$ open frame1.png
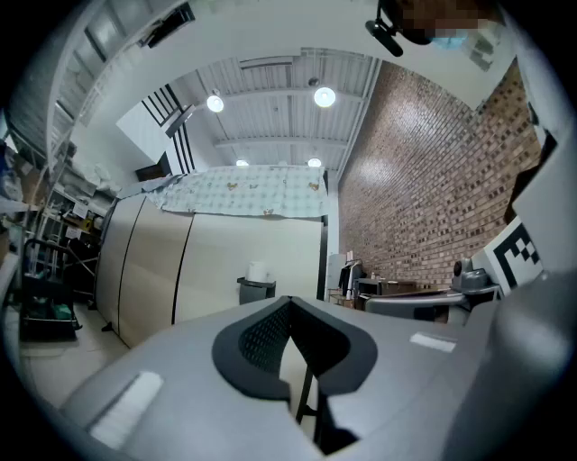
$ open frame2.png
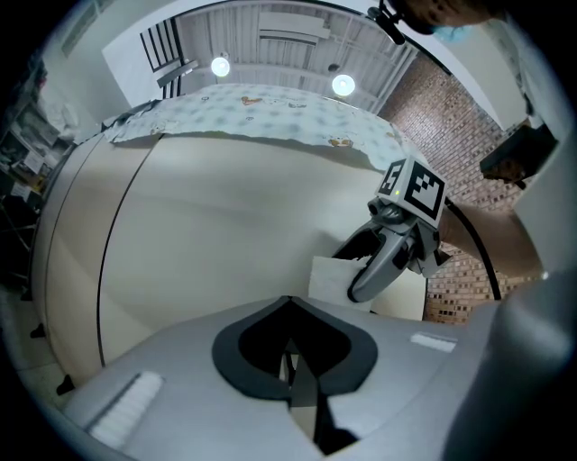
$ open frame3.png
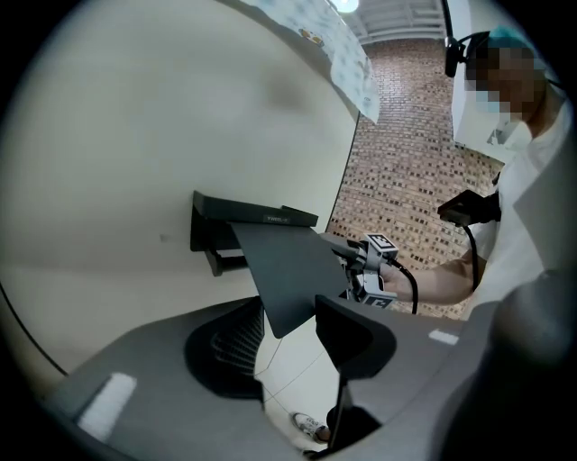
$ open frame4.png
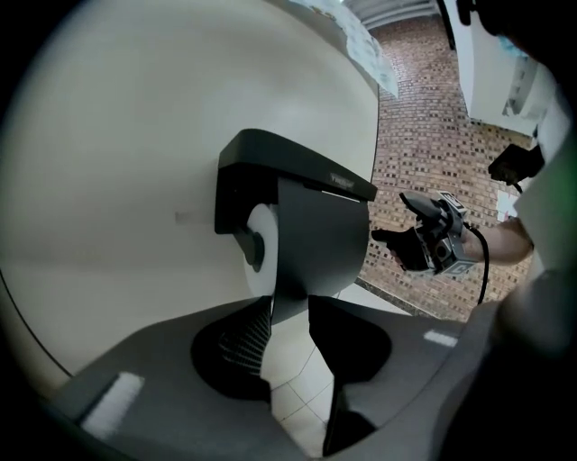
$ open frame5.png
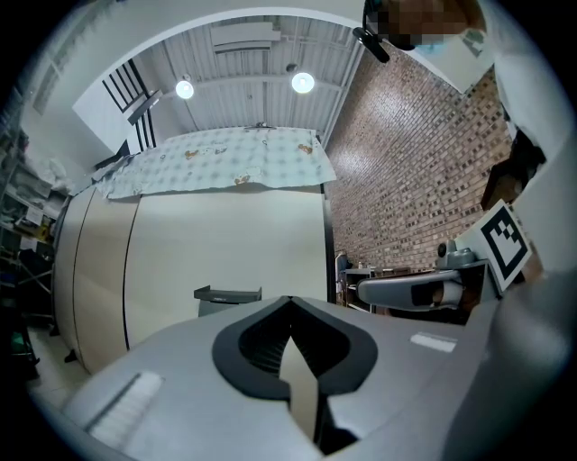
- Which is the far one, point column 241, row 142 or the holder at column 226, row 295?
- point column 241, row 142
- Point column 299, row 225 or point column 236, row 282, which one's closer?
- point column 236, row 282
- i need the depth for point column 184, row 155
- 53cm
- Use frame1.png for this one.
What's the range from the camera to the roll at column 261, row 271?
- 68cm
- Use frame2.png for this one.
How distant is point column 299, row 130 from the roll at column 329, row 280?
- 37cm
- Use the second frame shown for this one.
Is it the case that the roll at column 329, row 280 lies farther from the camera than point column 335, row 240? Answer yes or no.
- no
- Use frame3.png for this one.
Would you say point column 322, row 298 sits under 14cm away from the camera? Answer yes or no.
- yes
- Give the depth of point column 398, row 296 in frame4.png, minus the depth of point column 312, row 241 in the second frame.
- 101cm
